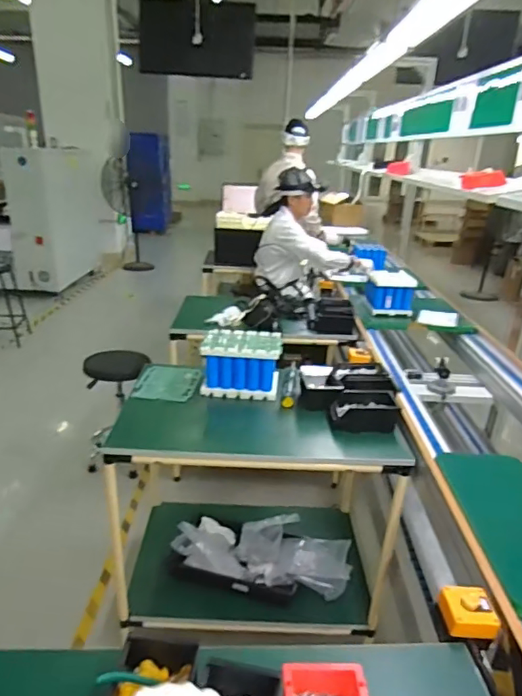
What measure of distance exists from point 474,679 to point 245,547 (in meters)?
1.17

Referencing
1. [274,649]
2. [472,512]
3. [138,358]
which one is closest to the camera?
[274,649]

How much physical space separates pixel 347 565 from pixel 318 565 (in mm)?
109

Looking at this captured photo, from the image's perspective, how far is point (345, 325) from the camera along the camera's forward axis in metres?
2.58

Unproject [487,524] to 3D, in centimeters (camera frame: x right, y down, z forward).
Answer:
(62.5, 49.0, 139.7)

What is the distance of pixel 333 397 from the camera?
1.64m

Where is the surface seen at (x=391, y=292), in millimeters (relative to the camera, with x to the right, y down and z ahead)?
(678, -271, 2788)

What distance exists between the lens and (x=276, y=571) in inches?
71.83

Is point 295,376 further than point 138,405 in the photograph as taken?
Yes

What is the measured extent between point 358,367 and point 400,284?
96.2cm

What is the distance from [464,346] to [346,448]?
1507 millimetres

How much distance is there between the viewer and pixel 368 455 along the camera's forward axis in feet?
4.80

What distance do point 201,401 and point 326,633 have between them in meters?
0.89

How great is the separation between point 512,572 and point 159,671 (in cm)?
103.3

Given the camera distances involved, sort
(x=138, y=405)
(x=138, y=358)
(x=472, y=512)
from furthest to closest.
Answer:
1. (x=138, y=358)
2. (x=138, y=405)
3. (x=472, y=512)

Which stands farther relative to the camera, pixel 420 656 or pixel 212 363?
pixel 212 363

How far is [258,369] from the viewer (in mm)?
1735

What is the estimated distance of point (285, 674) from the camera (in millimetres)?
652

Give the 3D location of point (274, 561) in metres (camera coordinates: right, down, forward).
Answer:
(0.051, 0.784, 1.813)

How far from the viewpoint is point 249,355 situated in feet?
5.61

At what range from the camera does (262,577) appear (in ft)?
5.94

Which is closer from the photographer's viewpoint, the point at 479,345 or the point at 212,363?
the point at 212,363

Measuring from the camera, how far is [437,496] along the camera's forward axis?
48.10 inches
